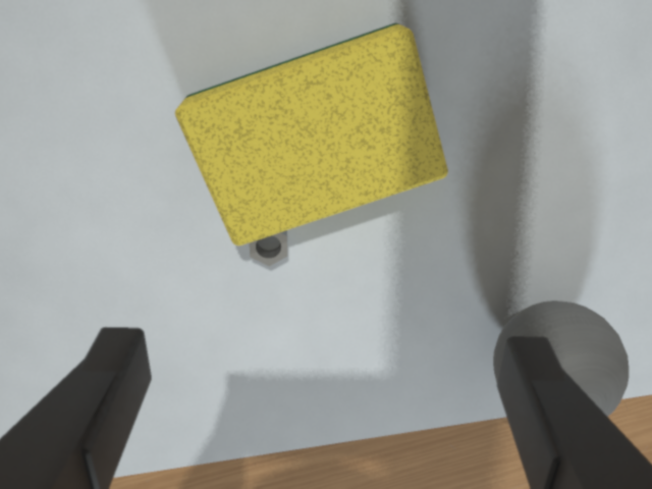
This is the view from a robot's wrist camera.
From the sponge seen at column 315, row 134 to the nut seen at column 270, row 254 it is 64 mm.
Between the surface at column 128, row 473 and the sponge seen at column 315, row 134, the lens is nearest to the sponge seen at column 315, row 134.
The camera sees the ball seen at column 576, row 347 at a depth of 237 mm.
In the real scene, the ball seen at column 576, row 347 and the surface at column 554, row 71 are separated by 111 mm, point to point.
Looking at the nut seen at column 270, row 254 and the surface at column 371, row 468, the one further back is the surface at column 371, row 468.
